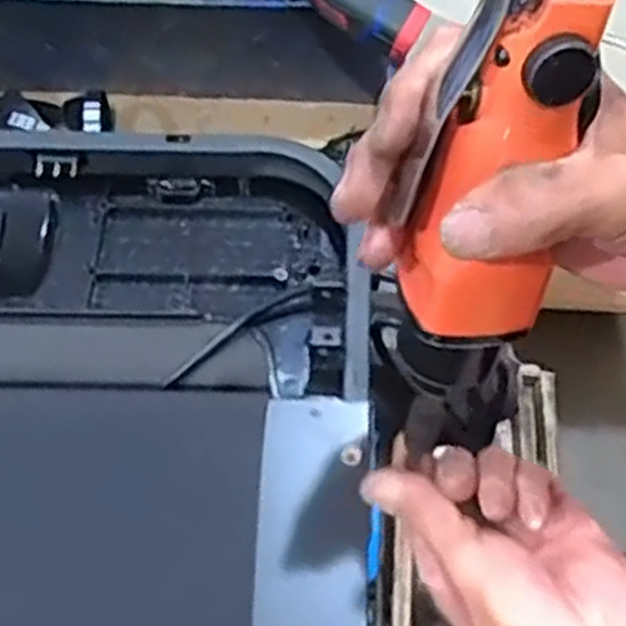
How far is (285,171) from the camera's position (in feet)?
1.984

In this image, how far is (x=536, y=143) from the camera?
0.289 m

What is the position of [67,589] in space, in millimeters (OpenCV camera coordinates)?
(-184, 208, 729)

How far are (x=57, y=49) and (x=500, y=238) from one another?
2.547 feet

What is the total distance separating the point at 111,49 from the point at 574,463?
0.905 meters

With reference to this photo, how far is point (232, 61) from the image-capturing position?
96.2 cm

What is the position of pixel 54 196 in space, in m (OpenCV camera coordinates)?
(-0.172, -0.079, 0.628)

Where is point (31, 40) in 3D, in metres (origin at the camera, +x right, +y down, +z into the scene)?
(-0.282, -0.275, 0.937)

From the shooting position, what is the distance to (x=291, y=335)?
1.869 ft

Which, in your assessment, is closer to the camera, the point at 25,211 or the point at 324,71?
the point at 25,211

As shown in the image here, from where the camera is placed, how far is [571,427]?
56.22 inches

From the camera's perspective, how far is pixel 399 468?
43.5 centimetres

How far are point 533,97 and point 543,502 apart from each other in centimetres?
20.8

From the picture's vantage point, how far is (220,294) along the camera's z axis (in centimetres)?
58.5

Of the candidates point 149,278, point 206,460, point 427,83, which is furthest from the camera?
point 206,460

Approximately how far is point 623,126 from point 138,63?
2.451 ft

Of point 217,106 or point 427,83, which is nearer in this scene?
point 427,83

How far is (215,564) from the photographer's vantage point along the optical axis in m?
0.764

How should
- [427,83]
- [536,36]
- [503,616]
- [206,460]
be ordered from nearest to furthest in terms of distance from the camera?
[536,36] < [427,83] < [503,616] < [206,460]

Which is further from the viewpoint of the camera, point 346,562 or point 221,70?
point 221,70

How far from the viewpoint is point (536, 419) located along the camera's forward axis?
2.732 feet

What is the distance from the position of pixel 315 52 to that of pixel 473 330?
2.193ft

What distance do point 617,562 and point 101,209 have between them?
389 millimetres
